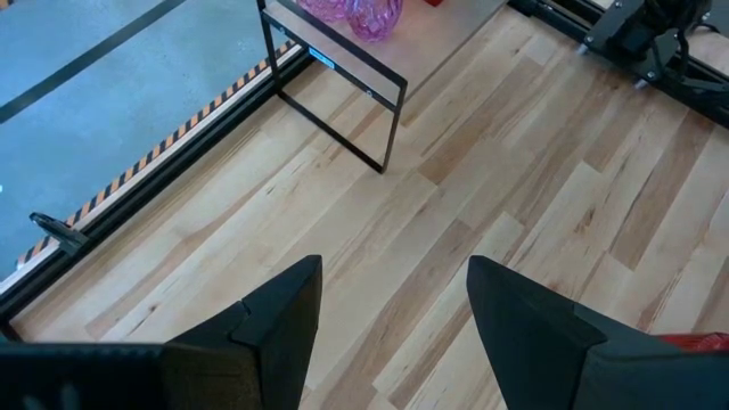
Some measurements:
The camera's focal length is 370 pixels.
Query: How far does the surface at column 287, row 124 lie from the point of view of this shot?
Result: 0.533 m.
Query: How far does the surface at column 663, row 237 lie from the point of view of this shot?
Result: 0.497 m.
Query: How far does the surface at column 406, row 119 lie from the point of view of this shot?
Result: 0.548 m.
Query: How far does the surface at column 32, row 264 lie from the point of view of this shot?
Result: 0.427 m.
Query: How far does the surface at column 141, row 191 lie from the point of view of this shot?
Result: 0.471 m.
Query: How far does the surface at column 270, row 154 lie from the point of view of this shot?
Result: 0.515 m.
